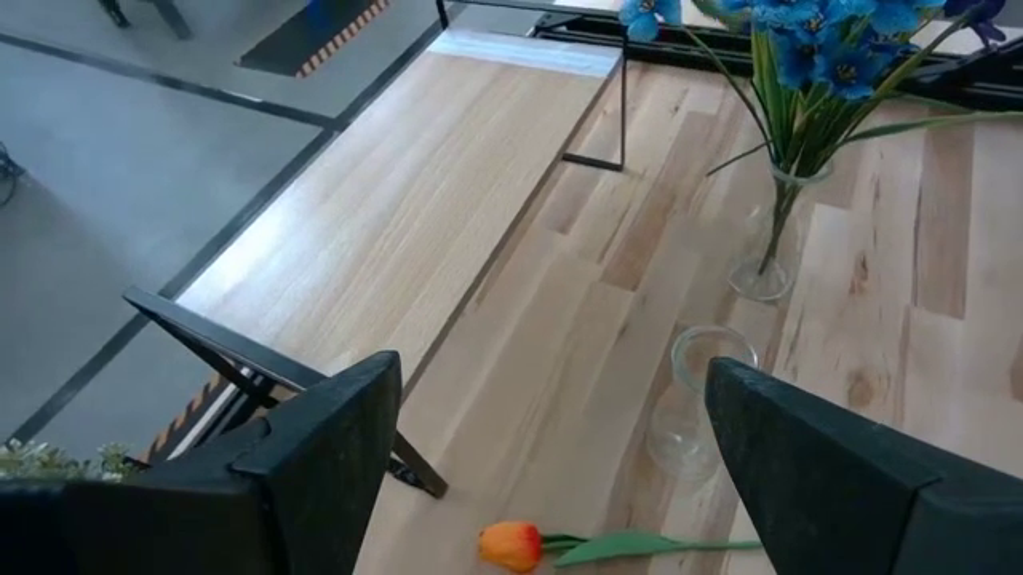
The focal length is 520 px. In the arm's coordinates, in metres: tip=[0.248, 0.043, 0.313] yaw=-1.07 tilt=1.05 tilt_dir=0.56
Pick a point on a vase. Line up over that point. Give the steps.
Vase: pixel (764, 261)
Where the gripper would land: below the picture
Offset right in the picture ~ 0.196 m
Offset up in the picture ~ 0.280 m
Picture right, in the arm's axes = (cos(yaw), sin(yaw)) = (cos(-1.07), sin(-1.07)) = (0.480, -0.877)
Picture up, in the arm's axes = (-sin(yaw), cos(yaw)) = (0.877, 0.480)
Move = offset right * picture right + offset up * picture up = 0.196 * (0.480, -0.877) + 0.280 * (0.877, 0.480) = (0.340, -0.037) m
New position = tip + move = (0.248, 0.043) + (0.340, -0.037) = (0.588, 0.006) m
Length of the move = sqrt(0.340**2 + (-0.037)**2) = 0.342 m
Lined up already (within 0.02 m)? 0.342 >= 0.02, so no
